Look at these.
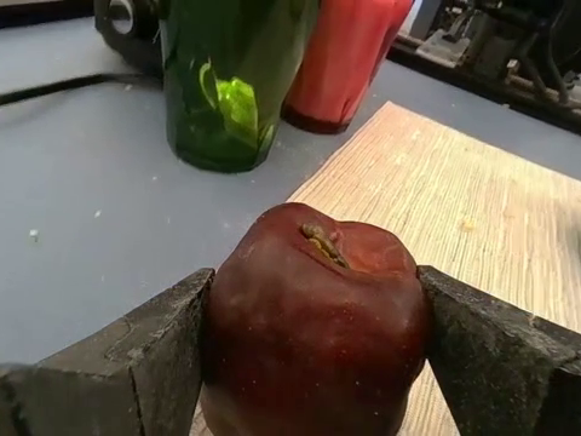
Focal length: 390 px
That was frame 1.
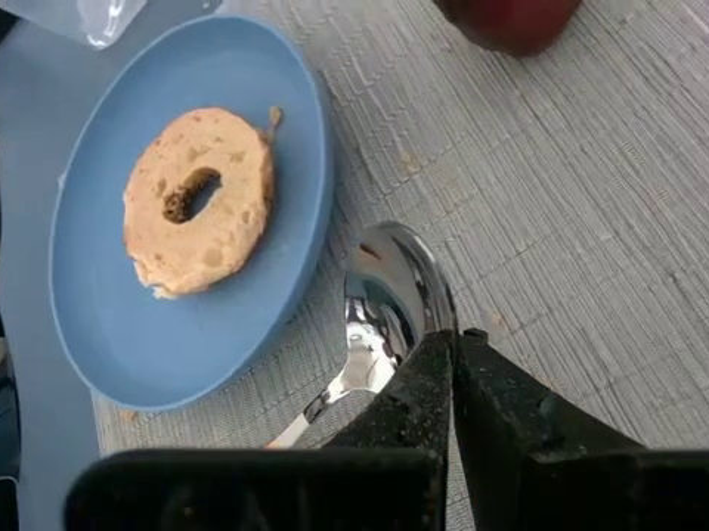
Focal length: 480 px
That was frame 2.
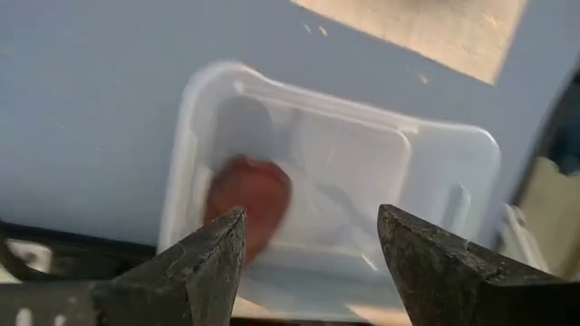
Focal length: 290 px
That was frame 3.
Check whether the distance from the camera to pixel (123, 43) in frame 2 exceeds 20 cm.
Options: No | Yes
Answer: Yes
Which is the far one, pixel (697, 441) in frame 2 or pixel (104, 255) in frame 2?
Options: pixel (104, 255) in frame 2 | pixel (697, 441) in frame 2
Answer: pixel (104, 255) in frame 2
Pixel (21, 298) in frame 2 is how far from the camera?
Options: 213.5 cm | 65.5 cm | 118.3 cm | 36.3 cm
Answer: 36.3 cm
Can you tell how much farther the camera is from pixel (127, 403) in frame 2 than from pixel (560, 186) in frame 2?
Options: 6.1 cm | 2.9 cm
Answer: 6.1 cm
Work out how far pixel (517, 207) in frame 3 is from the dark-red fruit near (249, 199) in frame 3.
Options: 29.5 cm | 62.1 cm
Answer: 29.5 cm
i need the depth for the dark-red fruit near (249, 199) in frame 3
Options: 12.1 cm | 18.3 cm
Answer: 18.3 cm
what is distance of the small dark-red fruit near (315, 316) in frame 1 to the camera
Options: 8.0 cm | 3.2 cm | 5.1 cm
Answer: 8.0 cm
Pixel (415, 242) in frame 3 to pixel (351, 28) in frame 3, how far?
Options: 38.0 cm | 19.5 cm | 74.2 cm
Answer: 19.5 cm
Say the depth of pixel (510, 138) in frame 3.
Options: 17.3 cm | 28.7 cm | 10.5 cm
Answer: 28.7 cm
